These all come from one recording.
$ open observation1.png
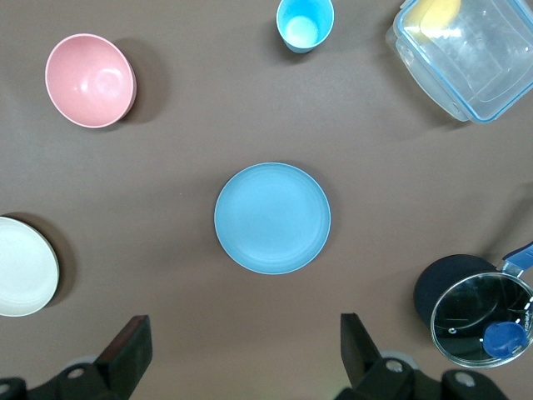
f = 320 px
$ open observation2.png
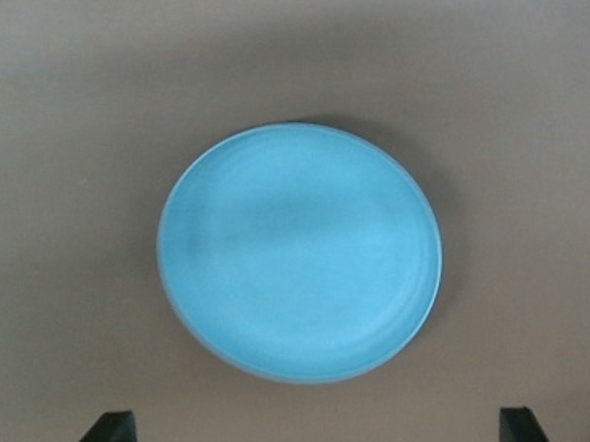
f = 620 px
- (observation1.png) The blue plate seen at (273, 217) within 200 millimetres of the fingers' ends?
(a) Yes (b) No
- b
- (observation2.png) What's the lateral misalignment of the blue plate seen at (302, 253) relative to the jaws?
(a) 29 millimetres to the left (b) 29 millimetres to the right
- a
